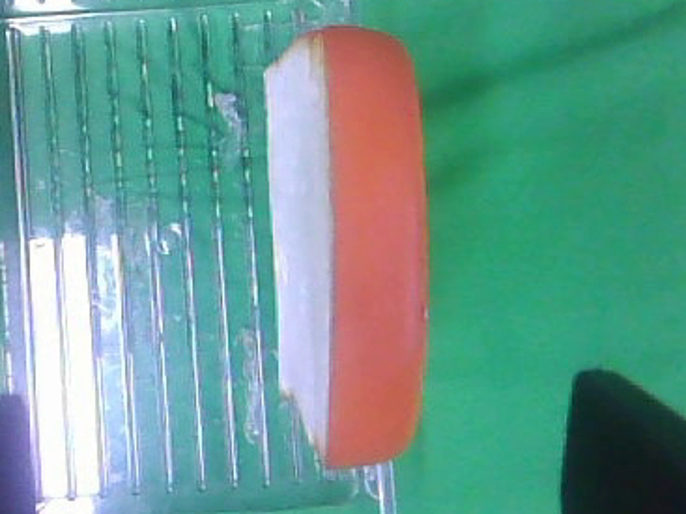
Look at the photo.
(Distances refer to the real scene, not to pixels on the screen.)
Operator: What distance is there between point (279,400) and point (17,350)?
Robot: 91 mm
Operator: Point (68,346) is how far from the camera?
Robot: 316 mm
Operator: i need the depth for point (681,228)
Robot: 328 mm
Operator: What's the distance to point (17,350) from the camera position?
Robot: 314 mm
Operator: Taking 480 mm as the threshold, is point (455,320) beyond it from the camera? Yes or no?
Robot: no
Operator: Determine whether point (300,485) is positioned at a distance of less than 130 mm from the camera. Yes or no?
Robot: no
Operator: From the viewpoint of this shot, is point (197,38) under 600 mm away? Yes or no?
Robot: yes
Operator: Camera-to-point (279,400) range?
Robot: 320 mm
